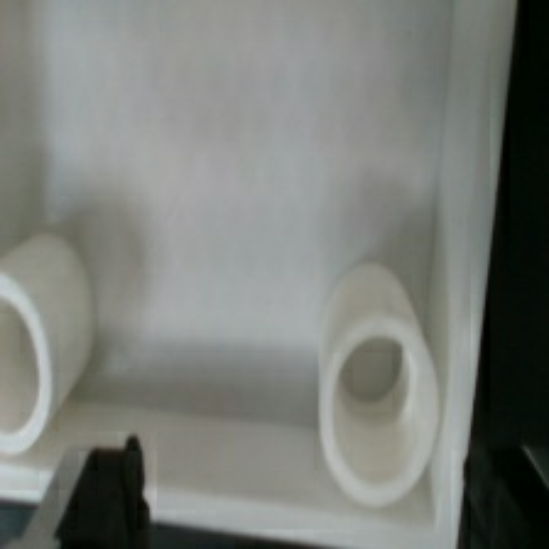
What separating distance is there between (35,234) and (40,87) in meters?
0.029

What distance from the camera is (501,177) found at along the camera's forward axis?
0.124 m

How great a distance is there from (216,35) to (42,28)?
57 millimetres

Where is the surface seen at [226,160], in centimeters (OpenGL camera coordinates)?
(-1.7, 2.0, -12.8)

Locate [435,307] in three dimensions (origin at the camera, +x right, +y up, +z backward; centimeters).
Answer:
(5.0, -0.7, -12.4)

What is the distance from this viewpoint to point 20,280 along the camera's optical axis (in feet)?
0.371

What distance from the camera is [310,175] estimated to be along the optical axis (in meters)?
0.127

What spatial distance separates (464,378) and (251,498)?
66 millimetres

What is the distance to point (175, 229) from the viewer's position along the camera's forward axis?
0.434 feet

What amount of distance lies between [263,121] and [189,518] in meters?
0.073

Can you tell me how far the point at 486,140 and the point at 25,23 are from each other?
14.7 centimetres

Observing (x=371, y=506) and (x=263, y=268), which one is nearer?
(x=371, y=506)

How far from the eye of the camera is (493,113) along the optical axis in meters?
0.115

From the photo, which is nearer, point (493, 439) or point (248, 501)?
point (248, 501)

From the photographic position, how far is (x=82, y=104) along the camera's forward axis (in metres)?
0.129

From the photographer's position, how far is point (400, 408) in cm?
12.0

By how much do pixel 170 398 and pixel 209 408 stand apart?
0.57 inches

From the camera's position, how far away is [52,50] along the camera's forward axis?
0.417 feet

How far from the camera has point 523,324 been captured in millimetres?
131

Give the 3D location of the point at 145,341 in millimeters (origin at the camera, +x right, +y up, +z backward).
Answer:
(-47, -14, -139)

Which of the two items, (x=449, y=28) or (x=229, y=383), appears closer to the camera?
(x=449, y=28)
